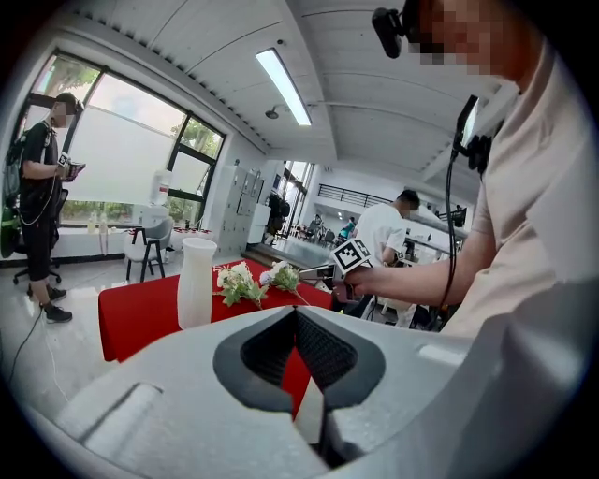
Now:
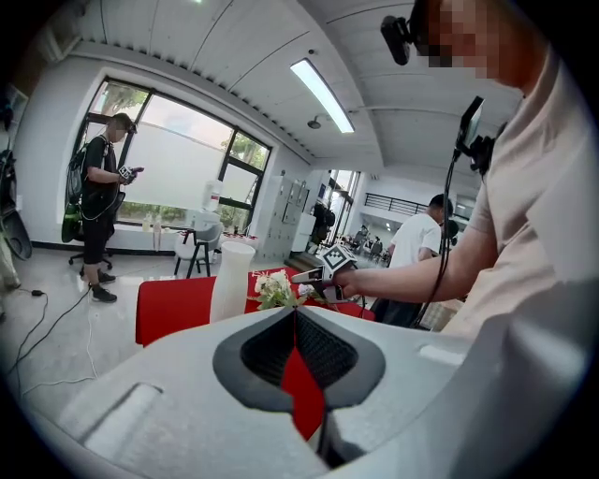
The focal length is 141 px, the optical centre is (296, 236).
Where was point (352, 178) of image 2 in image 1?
[306, 169]
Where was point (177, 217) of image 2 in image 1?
[123, 214]
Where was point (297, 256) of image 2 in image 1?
[253, 248]
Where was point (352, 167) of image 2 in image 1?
[307, 159]
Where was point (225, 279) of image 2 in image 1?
[189, 277]
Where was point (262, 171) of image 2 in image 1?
[215, 160]
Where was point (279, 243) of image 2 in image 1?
[234, 236]
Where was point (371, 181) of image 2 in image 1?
[324, 173]
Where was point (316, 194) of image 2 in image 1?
[271, 184]
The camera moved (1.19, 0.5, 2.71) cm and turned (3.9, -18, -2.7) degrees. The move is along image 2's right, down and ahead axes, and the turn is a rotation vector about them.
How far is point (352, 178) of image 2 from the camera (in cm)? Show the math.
In image 1: (306, 169)
Lens distortion: small
Corrected for the turn = (306, 169) rotated by (-3.9, 18, 2.7) degrees = (355, 177)
Parallax in x = 355 - 352 = 3 px, too small to triangulate
Depth by eye ~ 412.2 cm
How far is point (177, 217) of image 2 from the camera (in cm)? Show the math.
In image 1: (123, 214)
Lens distortion: too large to triangulate
Depth by eye ~ 220.1 cm
